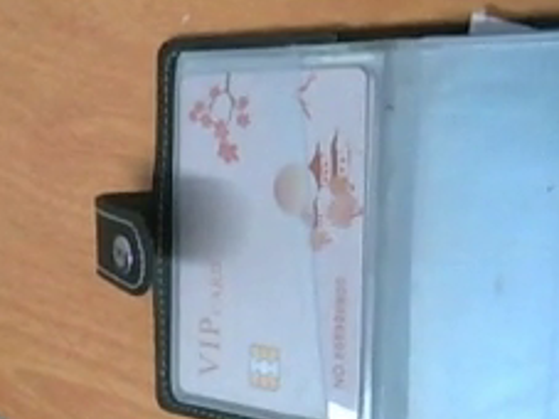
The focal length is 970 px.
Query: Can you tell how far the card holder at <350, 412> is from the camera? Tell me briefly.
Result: 0.230 m.
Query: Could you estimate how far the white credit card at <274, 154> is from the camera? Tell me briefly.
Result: I'd estimate 0.240 m.
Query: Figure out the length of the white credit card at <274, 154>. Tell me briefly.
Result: close to 0.087 m
